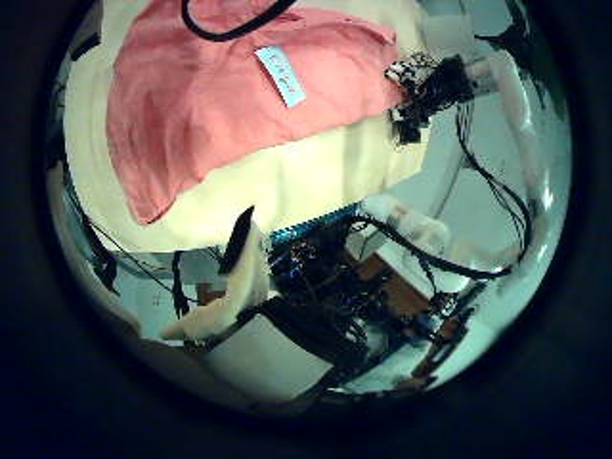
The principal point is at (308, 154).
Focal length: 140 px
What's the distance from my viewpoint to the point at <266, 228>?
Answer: 0.289 meters
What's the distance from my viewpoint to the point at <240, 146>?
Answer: 0.183 meters
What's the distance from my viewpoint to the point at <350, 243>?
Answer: 1.233 meters
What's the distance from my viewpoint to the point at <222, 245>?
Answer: 0.276 meters
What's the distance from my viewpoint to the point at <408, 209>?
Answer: 0.381 meters
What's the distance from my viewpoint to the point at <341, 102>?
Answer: 0.247 meters
